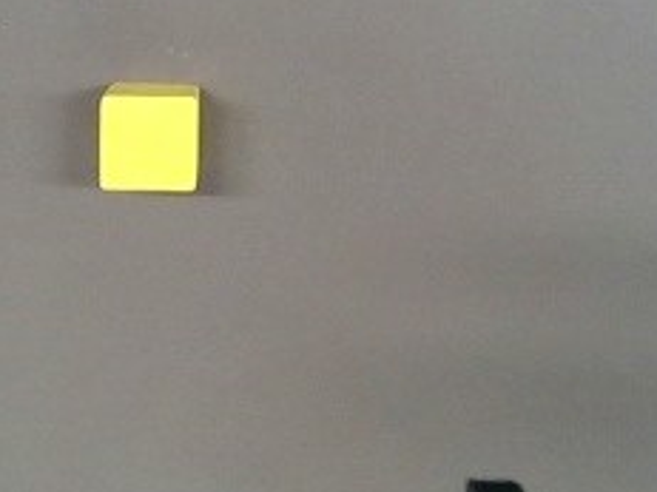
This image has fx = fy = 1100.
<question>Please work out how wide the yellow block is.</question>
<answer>0.049 meters.</answer>
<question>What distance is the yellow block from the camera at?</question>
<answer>0.559 meters.</answer>
